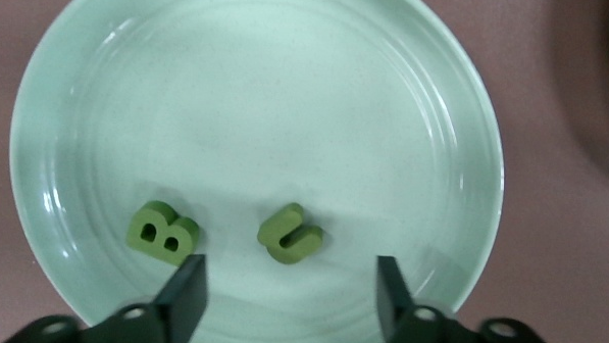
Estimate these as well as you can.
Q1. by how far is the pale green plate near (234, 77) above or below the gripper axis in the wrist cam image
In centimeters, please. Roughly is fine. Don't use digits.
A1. Up by nine centimetres

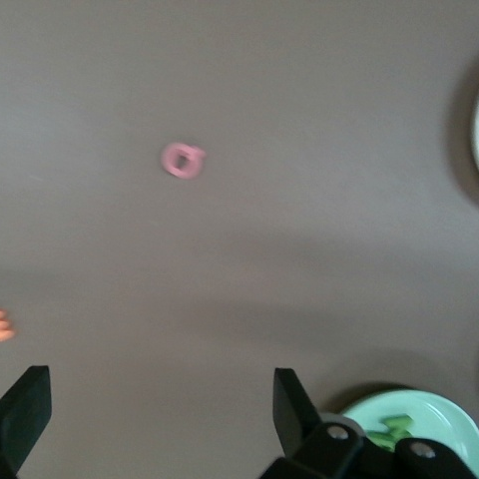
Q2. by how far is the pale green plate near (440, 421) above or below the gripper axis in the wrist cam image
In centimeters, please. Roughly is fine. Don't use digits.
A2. Down by seventeen centimetres

